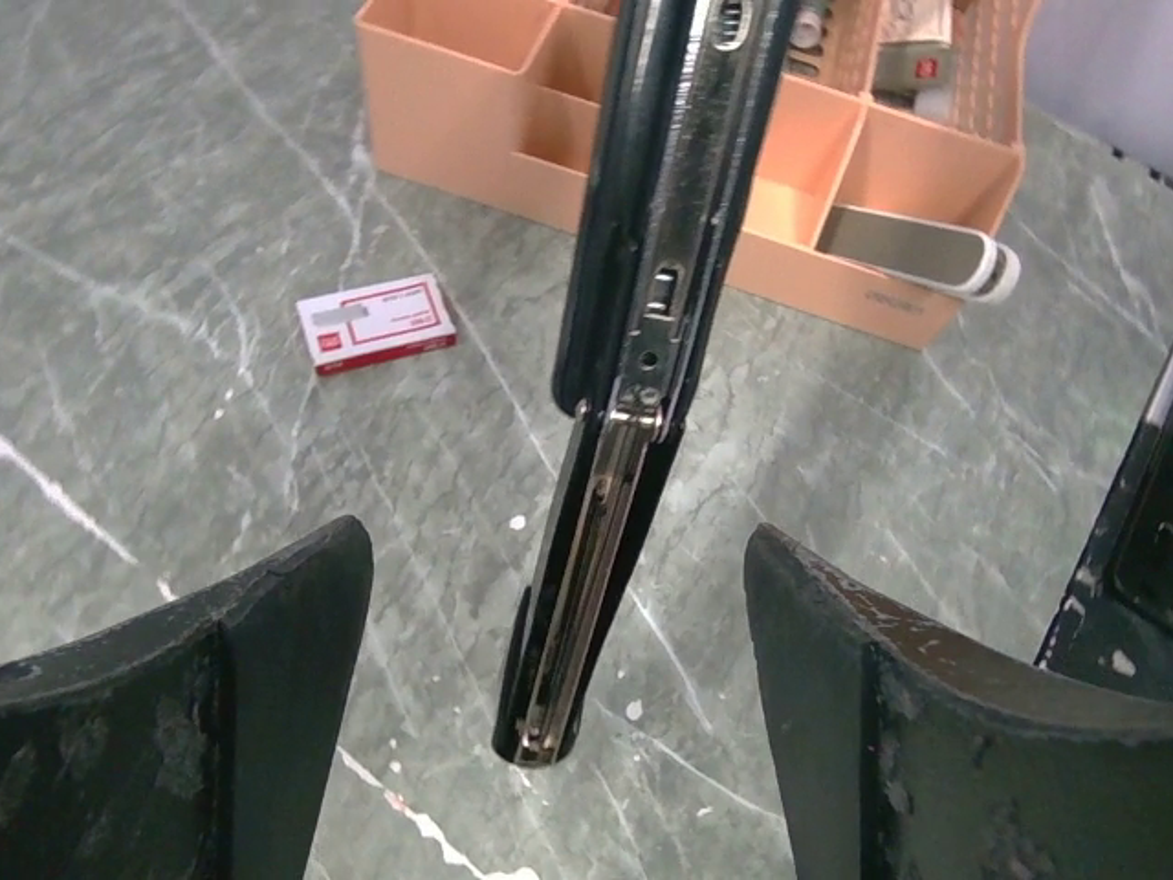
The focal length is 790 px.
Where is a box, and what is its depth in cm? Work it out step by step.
Pixel: (382, 321)
Edge pixels: (306, 339), (443, 307)
Size in the image = √((443 - 306)² + (339 - 307)²) = 141 px
Real size ≈ 6.6 cm
Distance from the camera = focal length · real size / size in the image = 790 · 6.6 / 141 = 37.0 cm
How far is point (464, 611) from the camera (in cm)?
33.2
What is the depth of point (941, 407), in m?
0.418
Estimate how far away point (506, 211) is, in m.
0.440
